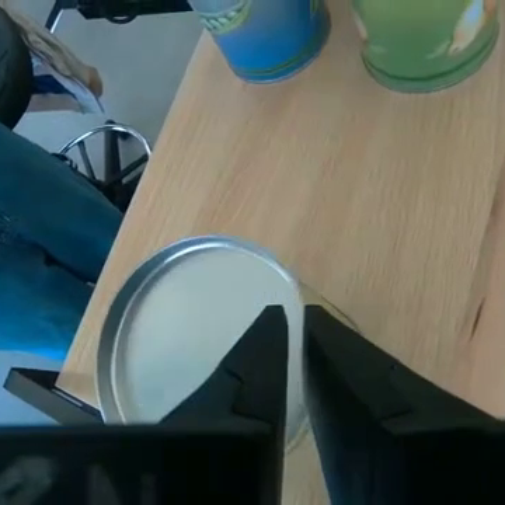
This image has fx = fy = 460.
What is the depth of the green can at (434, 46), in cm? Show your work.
Physical size ≈ 6.1 cm
Edge pixels: (364, 46), (494, 46)
Size in the image = 494 - 364 = 130 px
Distance = focal length · physical size / size in the image = 460 · 6.1 / 130 = 21.6 cm
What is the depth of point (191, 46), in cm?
156.8
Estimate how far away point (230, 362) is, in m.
0.073
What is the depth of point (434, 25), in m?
0.194
